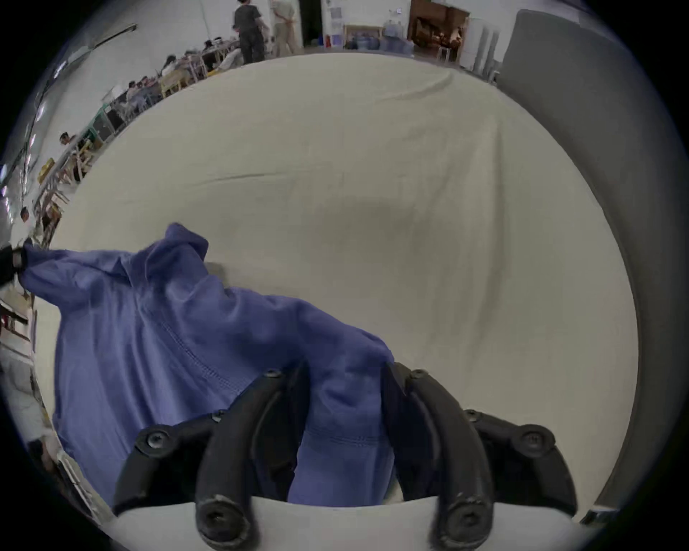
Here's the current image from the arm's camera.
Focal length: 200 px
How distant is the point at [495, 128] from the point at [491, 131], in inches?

0.7 inches.

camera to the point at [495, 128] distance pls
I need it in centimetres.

24.5 centimetres.

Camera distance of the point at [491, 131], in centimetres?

24.6 centimetres.

